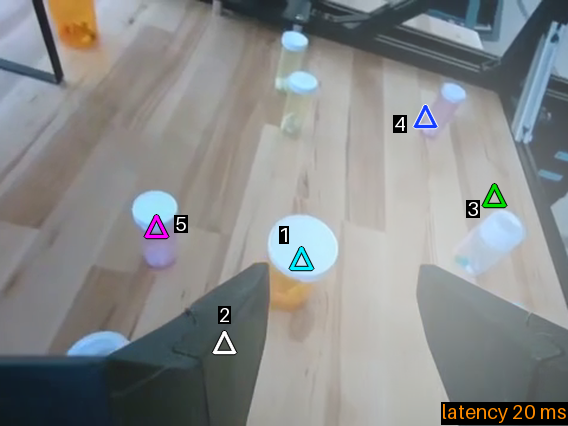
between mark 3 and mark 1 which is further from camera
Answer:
Mark 3.
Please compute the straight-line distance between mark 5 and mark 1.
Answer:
Close to 0.089 m.
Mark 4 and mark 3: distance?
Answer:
It comes to 0.130 m.
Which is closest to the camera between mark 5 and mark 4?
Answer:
Mark 5 is closer to the camera.
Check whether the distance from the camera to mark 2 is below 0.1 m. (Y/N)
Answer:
Y
